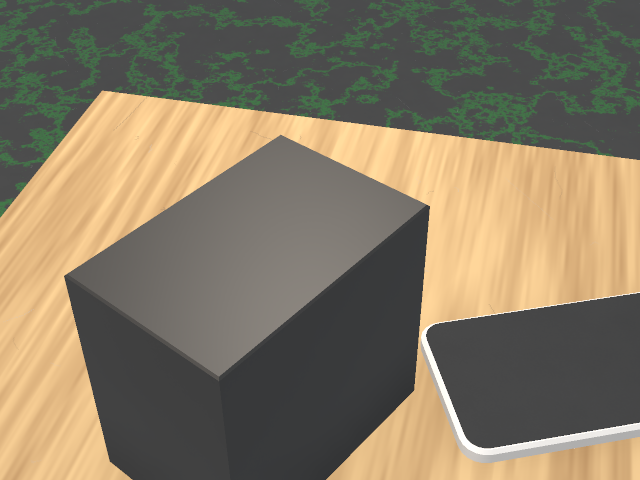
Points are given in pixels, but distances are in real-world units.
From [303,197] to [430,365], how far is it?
10.7 centimetres

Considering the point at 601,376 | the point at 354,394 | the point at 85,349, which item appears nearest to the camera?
the point at 85,349

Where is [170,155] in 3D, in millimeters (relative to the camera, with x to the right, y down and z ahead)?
(-83, -47, 527)

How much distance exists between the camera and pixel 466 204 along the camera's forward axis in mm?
491

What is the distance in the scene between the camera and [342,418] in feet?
1.145

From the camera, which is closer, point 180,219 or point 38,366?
point 180,219

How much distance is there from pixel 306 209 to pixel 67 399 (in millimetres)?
142

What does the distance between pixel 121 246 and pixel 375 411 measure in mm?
123

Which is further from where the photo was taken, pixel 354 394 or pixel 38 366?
pixel 38 366

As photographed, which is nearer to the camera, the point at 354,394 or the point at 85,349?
the point at 85,349

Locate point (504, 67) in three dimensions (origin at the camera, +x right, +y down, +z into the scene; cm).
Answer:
(38.4, -35.9, 197.2)

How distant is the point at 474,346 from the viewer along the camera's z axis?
1.323 feet

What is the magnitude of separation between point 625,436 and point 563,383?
31 mm

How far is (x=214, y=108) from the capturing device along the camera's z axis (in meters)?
0.563

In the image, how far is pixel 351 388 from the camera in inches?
13.55

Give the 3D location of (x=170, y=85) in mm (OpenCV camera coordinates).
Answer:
(-304, -315, 1928)

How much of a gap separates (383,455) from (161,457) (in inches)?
3.55

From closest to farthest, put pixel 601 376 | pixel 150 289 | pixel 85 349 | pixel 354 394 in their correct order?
pixel 150 289
pixel 85 349
pixel 354 394
pixel 601 376

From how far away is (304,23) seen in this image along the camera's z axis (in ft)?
6.980

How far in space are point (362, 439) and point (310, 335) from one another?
8.8 centimetres

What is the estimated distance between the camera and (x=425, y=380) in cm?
40.0

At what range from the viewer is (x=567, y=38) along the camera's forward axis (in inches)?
81.31

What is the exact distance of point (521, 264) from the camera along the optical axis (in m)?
0.455
